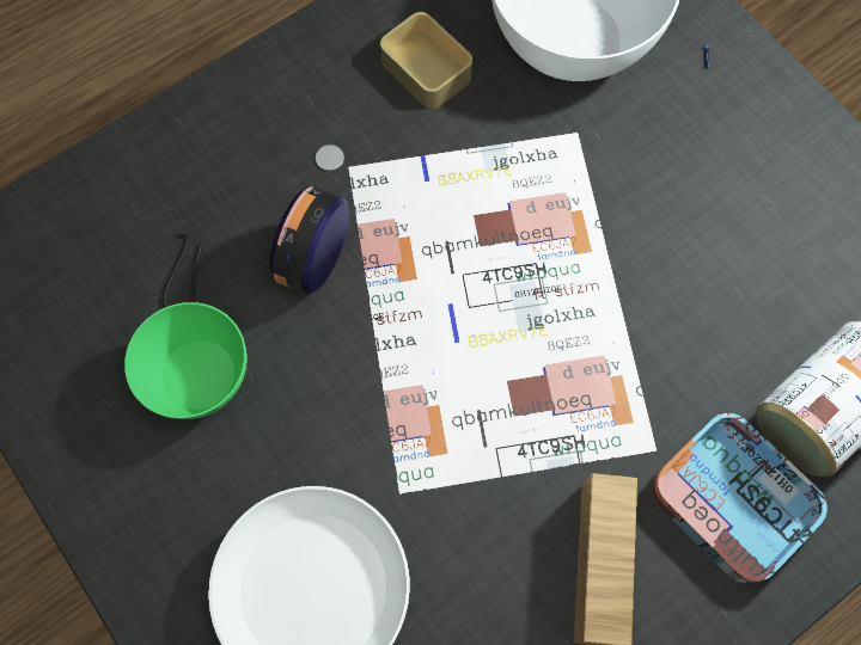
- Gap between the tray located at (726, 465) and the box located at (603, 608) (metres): 0.021 meters
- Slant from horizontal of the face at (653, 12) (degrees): 64°
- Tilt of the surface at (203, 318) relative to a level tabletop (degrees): 71°
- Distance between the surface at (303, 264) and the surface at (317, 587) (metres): 0.249 meters
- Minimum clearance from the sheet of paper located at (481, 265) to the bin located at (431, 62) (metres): 0.047 meters
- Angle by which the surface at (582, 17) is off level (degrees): 0°
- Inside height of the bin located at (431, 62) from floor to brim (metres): 0.025 meters
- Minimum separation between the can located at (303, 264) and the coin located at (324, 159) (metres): 0.052 meters
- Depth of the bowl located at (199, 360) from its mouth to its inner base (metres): 0.044 meters
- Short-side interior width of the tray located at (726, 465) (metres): 0.086 meters
